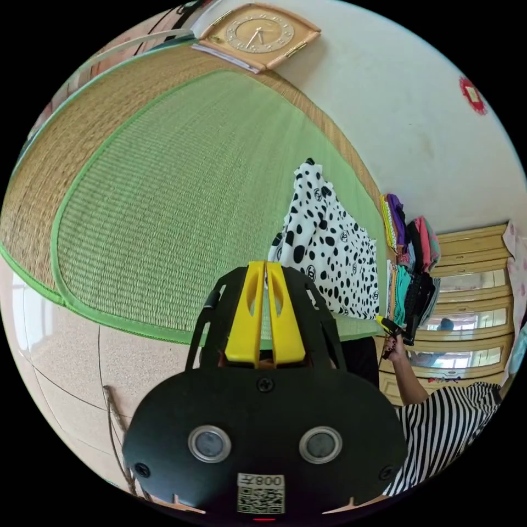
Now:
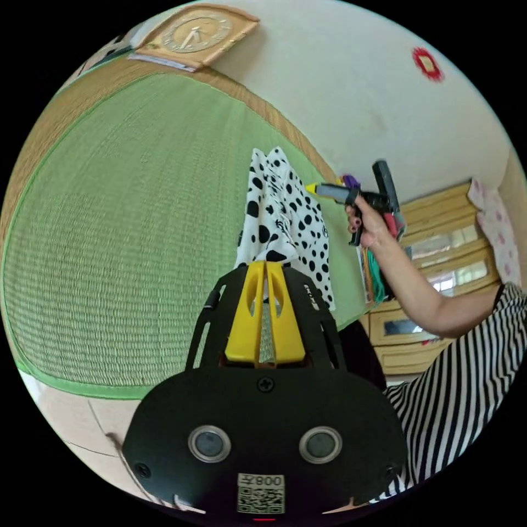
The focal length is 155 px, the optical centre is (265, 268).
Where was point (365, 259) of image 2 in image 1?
[393, 281]
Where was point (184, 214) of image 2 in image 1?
[246, 206]
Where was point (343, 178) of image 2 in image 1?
[387, 196]
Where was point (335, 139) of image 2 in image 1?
[383, 157]
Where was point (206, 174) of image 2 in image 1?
[266, 176]
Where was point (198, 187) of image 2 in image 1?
[259, 186]
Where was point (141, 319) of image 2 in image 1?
[200, 278]
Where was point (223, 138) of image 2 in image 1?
[282, 145]
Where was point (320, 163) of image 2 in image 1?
[367, 178]
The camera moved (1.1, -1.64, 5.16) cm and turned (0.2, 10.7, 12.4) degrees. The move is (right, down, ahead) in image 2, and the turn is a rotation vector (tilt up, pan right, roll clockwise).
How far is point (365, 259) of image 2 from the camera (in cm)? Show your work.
In image 1: (393, 281)
Lens distortion: too large to triangulate
Depth ≈ 82.1 cm
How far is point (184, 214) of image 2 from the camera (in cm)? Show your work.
In image 1: (246, 206)
Lens distortion: too large to triangulate
Depth ≈ 18.7 cm
